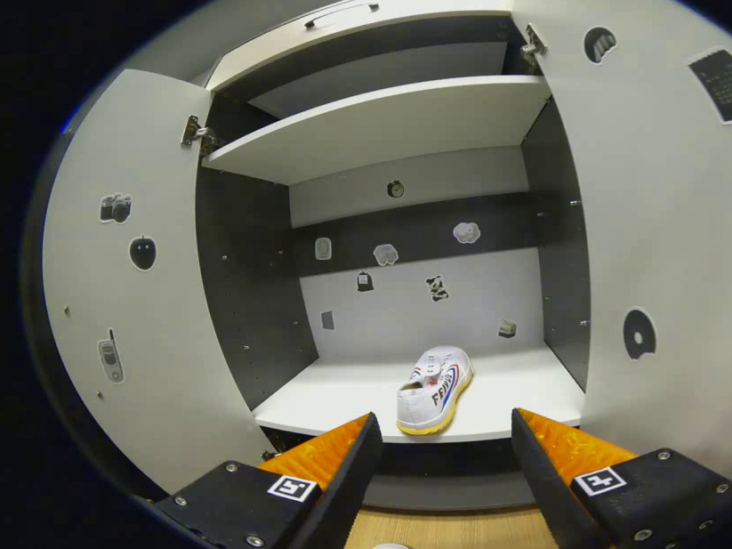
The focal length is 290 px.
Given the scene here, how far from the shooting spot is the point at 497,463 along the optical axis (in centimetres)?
36.5

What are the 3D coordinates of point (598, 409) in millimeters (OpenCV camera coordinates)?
(218, 157, 179)

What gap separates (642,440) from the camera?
0.094 m

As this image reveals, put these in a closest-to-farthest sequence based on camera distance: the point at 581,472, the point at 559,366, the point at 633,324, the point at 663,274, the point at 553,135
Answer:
the point at 581,472, the point at 663,274, the point at 633,324, the point at 553,135, the point at 559,366

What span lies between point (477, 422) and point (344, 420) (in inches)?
7.35

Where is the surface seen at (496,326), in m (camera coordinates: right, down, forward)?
(0.263, 0.121, 0.525)

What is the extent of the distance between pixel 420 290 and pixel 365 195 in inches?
9.93

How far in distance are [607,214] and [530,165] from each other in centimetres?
32.9

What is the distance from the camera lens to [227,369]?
0.373 meters

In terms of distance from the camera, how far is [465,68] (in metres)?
0.381

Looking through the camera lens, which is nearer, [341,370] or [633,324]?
[633,324]

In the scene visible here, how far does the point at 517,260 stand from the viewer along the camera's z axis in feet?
1.626

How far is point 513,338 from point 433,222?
320 millimetres

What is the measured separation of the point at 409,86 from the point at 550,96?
18.8 cm

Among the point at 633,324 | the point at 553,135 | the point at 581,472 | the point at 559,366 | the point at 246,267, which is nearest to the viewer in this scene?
the point at 581,472

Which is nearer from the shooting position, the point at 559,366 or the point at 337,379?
the point at 559,366

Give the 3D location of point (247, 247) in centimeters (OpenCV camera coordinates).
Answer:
(-22.1, -5.5, 48.9)

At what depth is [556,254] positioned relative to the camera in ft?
1.180

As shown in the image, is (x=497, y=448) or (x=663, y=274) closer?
(x=663, y=274)

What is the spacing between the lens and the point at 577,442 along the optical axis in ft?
0.251

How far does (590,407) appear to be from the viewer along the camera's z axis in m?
0.200

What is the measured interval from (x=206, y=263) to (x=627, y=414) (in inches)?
21.22

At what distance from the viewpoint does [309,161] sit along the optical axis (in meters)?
0.492
